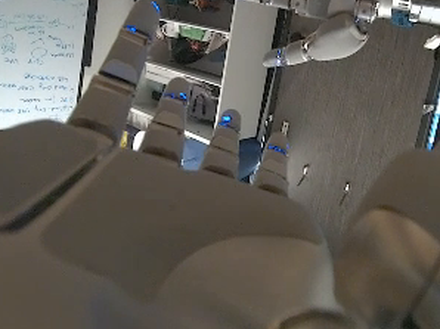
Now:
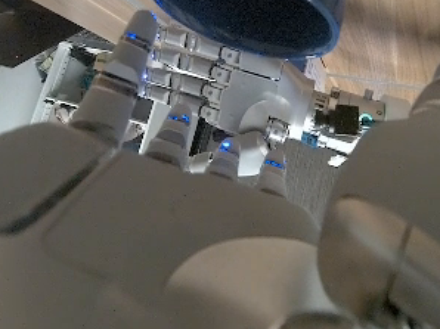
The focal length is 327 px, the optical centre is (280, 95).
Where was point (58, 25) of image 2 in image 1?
out of view
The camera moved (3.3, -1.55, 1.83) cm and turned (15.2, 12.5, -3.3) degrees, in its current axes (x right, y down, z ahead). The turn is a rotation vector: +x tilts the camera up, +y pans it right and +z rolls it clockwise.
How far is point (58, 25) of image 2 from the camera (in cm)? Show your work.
In image 1: out of view, so can't triangulate
Estimated depth ≈ 73.2 cm
